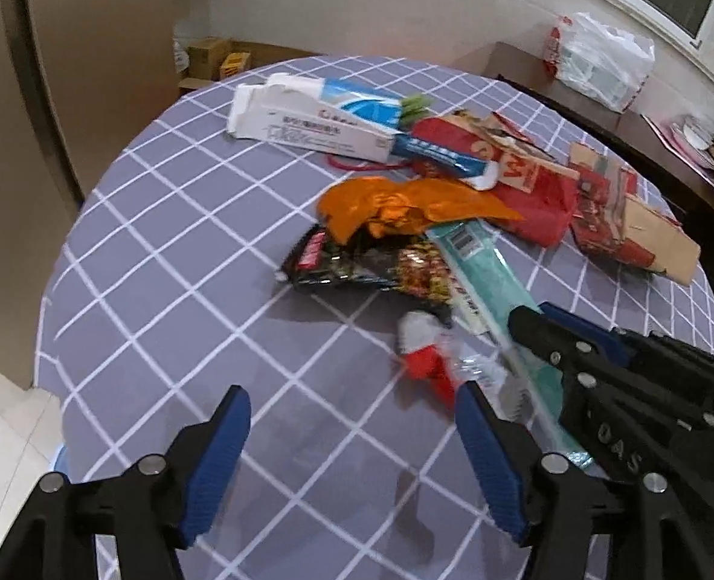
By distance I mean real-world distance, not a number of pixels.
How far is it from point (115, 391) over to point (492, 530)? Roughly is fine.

Close to 17 centimeters.

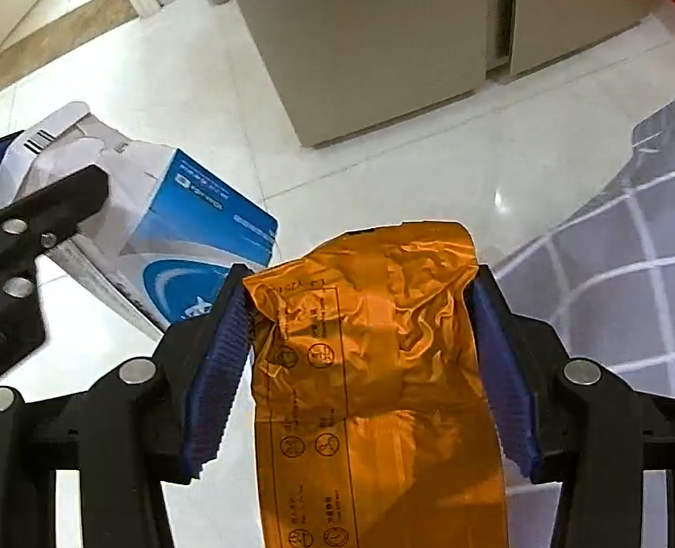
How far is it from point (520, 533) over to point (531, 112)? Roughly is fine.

Close to 98 centimeters.

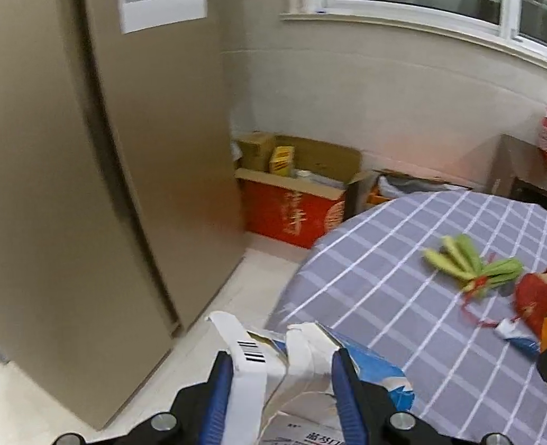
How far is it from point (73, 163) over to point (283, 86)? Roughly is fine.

Close to 93 centimeters.

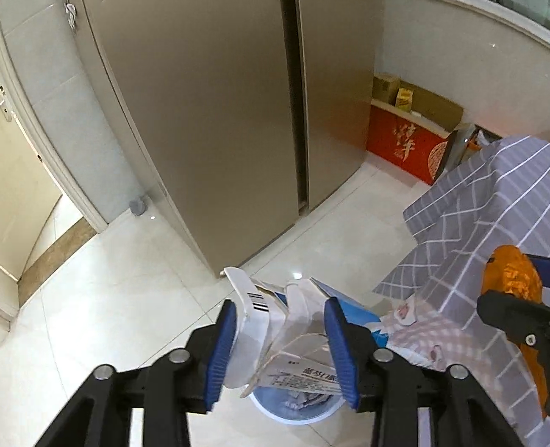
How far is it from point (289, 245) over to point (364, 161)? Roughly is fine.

Close to 65 centimeters.

